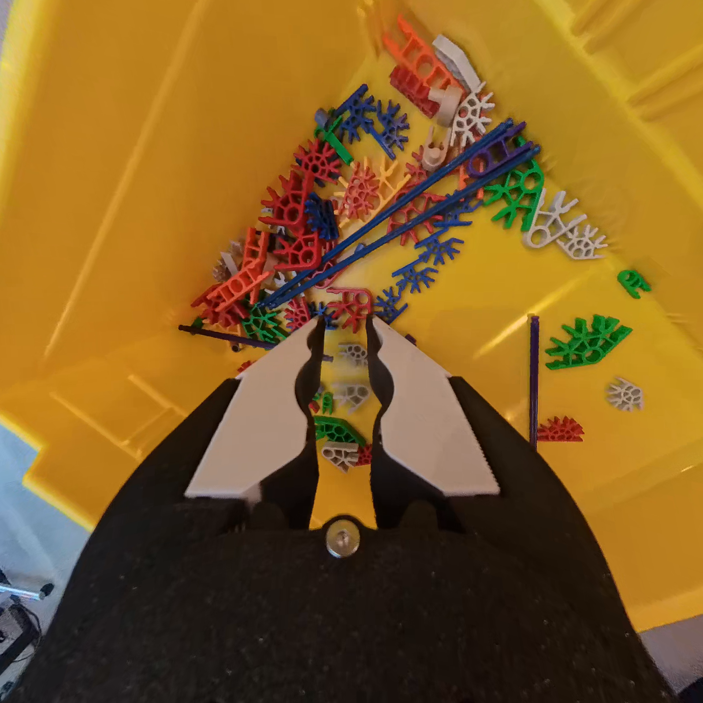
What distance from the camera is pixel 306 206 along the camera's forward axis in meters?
0.133

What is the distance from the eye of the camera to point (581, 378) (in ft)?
0.506

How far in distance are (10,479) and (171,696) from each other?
2229mm

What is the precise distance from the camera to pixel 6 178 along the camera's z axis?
63mm

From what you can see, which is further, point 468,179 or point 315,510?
point 315,510

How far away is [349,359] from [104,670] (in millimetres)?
140

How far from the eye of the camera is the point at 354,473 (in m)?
0.199

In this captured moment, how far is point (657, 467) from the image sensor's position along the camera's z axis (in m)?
0.164

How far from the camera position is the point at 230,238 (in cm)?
14.4

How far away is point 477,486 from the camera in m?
0.065

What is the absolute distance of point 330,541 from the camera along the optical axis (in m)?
0.052

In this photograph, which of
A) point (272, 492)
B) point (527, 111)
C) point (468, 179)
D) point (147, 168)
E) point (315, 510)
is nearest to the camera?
point (272, 492)

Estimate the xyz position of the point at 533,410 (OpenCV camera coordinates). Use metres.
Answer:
(0.098, 0.032, 0.159)

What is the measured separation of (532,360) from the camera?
151mm

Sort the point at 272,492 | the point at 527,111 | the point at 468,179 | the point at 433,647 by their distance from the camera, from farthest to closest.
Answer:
the point at 468,179
the point at 527,111
the point at 272,492
the point at 433,647

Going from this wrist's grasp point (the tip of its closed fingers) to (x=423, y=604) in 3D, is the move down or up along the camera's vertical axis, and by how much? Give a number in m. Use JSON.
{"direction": "down", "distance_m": 0.053}

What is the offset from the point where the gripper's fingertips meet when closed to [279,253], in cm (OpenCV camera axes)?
(-3.6, -3.5, -0.5)

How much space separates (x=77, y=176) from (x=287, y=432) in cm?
8.2

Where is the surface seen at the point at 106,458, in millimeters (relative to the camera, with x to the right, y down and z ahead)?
(-95, 42, 115)

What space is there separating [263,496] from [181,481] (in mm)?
19

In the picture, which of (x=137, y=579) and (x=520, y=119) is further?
(x=520, y=119)

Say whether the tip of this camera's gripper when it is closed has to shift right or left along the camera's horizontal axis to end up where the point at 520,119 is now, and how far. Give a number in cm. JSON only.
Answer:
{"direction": "right", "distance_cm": 6.5}

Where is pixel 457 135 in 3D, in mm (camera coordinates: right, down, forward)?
(44, -90, 123)

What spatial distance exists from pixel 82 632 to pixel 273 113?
144mm

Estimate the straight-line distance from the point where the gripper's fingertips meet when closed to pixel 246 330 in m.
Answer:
0.063

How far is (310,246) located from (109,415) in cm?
11.5
